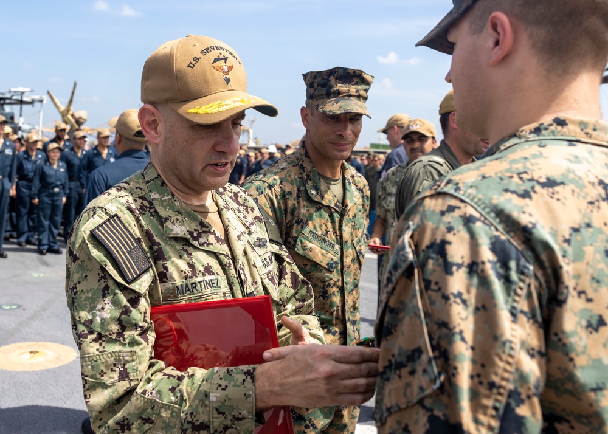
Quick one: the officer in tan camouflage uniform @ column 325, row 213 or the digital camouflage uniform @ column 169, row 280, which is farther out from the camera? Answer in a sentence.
Between the digital camouflage uniform @ column 169, row 280 and the officer in tan camouflage uniform @ column 325, row 213, the one lying at greater depth is the officer in tan camouflage uniform.
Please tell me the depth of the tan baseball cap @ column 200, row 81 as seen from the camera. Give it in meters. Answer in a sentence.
Seen from the camera, the tan baseball cap @ column 200, row 81 lies at a depth of 1.302m.
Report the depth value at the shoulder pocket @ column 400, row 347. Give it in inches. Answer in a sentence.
The camera sees the shoulder pocket @ column 400, row 347 at a depth of 35.6in.
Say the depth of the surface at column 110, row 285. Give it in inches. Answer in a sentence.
The estimated depth of the surface at column 110, row 285 from the camera is 46.1in.
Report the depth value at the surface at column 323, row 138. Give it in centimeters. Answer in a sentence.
From the viewpoint of this photo, the surface at column 323, row 138 is 208.4cm away.
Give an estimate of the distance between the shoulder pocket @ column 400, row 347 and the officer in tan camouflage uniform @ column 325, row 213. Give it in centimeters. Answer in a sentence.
The real-world distance between the shoulder pocket @ column 400, row 347 and the officer in tan camouflage uniform @ column 325, row 213 is approximately 113.0cm.
